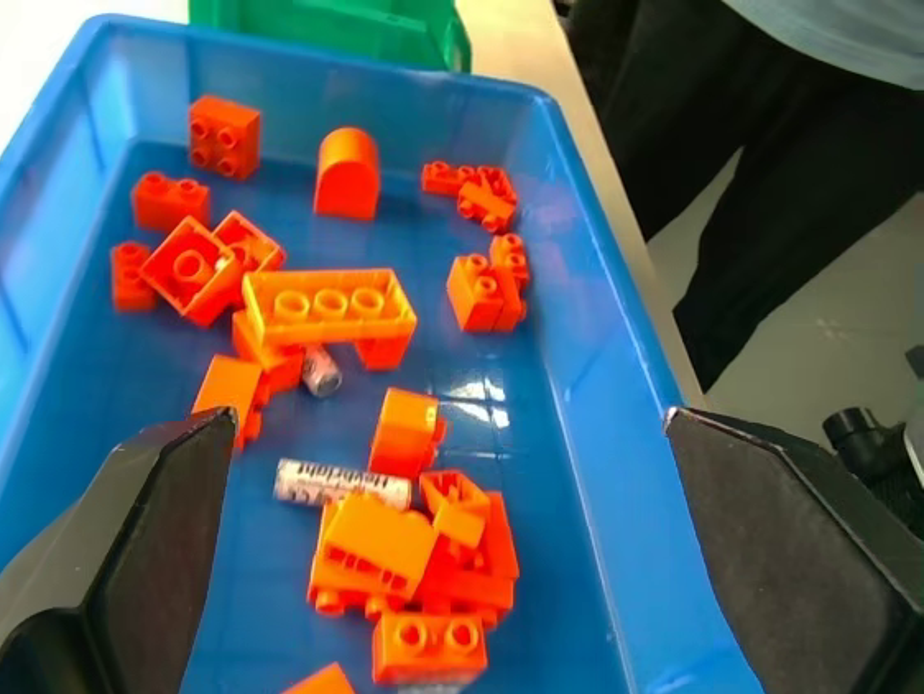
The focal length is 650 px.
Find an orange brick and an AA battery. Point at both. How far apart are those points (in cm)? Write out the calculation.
Orange brick: pixel (418, 648), depth ≈ 17.6 cm
AA battery: pixel (304, 484), depth ≈ 20.9 cm
Gap in the image plane ≈ 5.4 cm
Depth gap = 20.9 − 17.6 = 3.3 cm
Straight-line distance = √(gap in the image plane² + depth gap²) = √(5.4² + 3.3²) = 6.3 cm
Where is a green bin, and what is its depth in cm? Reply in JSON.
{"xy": [421, 33], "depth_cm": 31.8}
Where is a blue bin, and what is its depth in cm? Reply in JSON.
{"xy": [12, 377], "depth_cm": 21.0}
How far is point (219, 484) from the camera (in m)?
0.10
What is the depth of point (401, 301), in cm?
24.4
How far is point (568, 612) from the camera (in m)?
0.21
